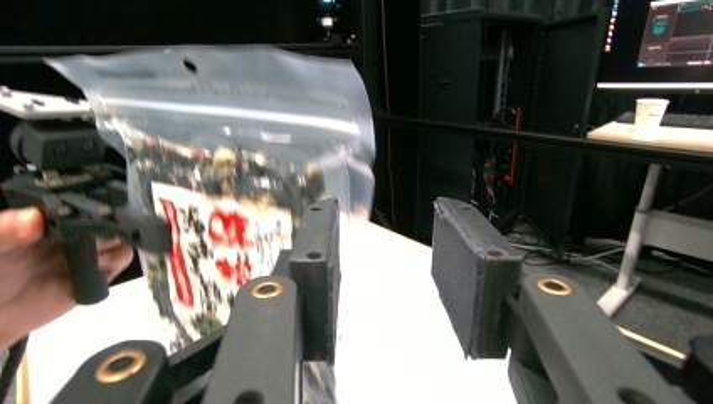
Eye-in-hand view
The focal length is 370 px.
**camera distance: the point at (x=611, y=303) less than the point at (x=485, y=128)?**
No

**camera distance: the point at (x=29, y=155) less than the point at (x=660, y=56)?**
Yes

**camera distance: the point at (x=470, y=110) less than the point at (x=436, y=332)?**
No

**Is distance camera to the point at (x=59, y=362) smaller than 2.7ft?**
Yes

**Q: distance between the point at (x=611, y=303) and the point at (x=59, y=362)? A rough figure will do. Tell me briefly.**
Measured in 3D, the distance from the point at (x=611, y=303) to the point at (x=59, y=362) is 6ft.

